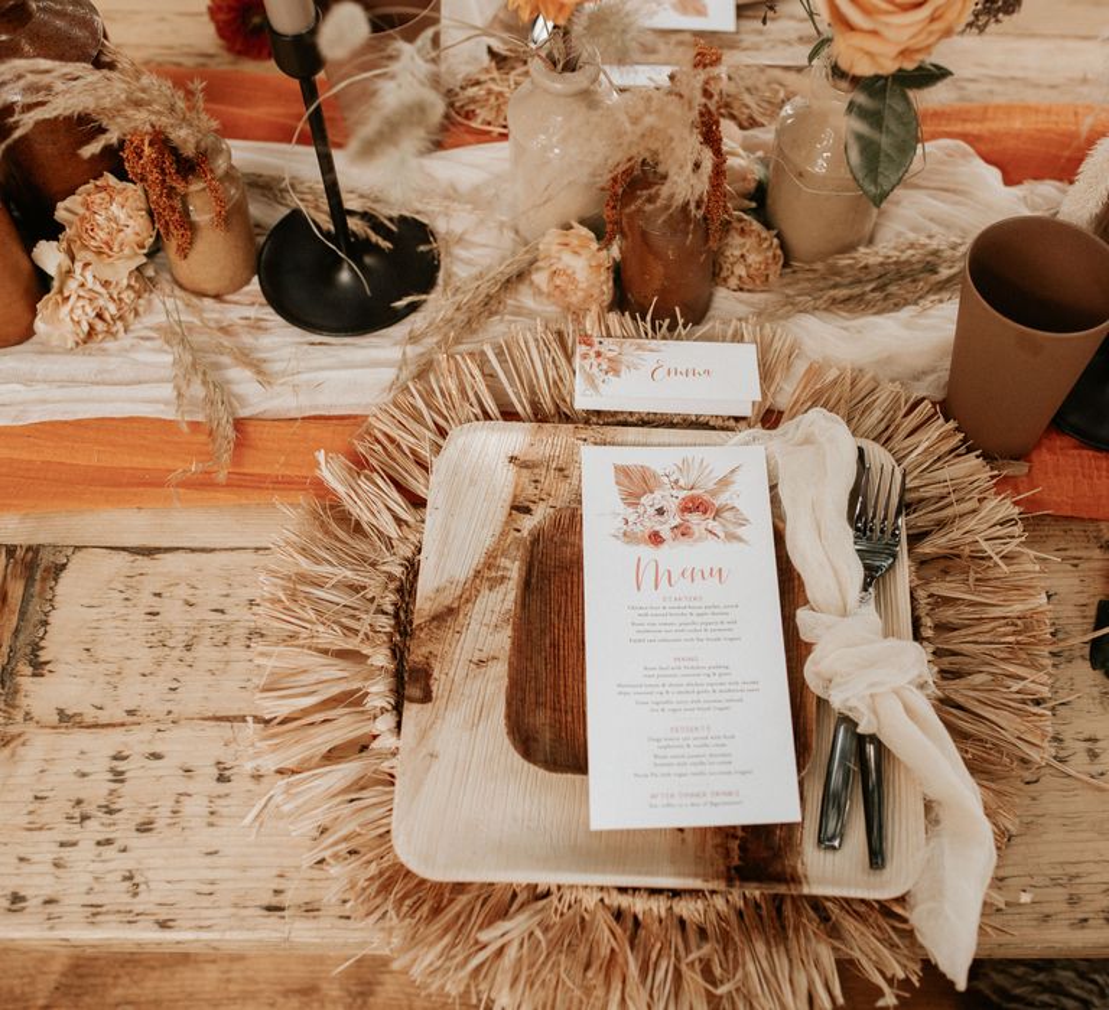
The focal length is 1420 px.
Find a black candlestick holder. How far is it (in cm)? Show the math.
Location: (342, 258)
Opposite edges: (270, 28), (363, 331)
Size in the image = sqrt((363 - 270)^2 + (331 - 28)^2) = 317 px
Physical size: about 19.8 cm
Depth = focal length * physical size / size in the image = 1420 * 19.8 / 317 = 88.7 cm
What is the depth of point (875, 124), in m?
0.74
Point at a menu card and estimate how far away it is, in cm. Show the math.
Location: (683, 639)
Opposite edges: (669, 449), (698, 824)
Size in the image = sqrt((698 - 669)^2 + (824 - 449)^2) = 376 px
Physical size: about 19.2 cm
Depth = focal length * physical size / size in the image = 1420 * 19.2 / 376 = 72.5 cm
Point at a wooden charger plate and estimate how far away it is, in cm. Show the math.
Location: (536, 707)
Opposite edges: (423, 551), (896, 893)
Size in the image = sqrt((896 - 423)^2 + (893 - 551)^2) = 584 px
Physical size: about 29.3 cm
Depth = focal length * physical size / size in the image = 1420 * 29.3 / 584 = 71.2 cm
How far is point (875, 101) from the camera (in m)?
0.74
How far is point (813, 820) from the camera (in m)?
0.69
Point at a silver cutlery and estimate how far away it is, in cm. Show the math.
Location: (846, 738)
Opposite edges: (861, 446), (872, 867)
Size in the image = sqrt((872 - 861)^2 + (867 - 446)^2) = 421 px
Physical size: about 20.9 cm
Depth = focal length * physical size / size in the image = 1420 * 20.9 / 421 = 70.5 cm
